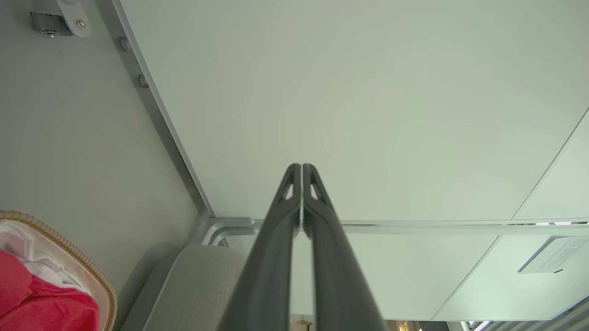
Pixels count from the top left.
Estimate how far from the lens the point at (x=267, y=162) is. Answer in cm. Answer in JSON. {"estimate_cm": 72}
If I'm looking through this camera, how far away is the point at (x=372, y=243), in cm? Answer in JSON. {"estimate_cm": 94}
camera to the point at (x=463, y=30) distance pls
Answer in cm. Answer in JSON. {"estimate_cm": 44}
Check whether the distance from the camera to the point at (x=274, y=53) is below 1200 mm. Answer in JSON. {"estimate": true}
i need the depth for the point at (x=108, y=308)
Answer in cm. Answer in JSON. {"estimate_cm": 37}
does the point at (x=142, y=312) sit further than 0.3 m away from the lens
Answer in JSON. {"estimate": true}
